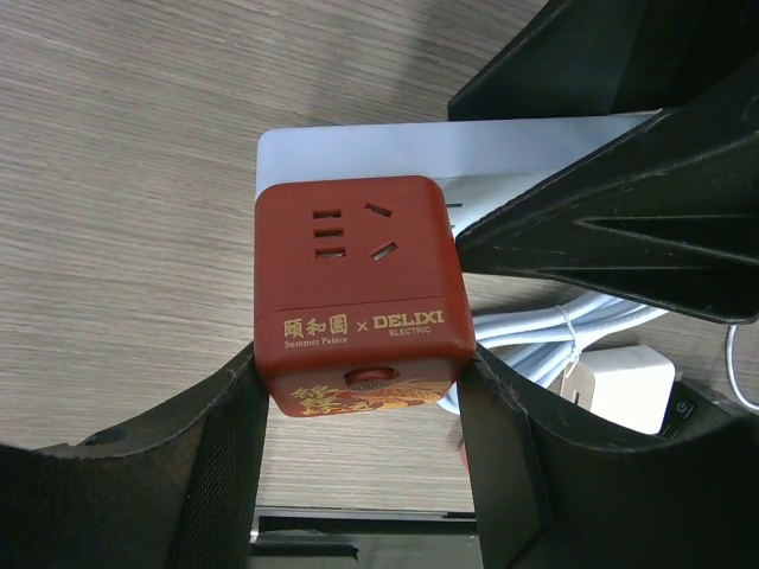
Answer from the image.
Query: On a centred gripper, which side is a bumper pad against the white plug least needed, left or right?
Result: left
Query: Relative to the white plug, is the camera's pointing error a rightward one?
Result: no
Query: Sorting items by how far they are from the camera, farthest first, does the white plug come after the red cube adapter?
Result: no
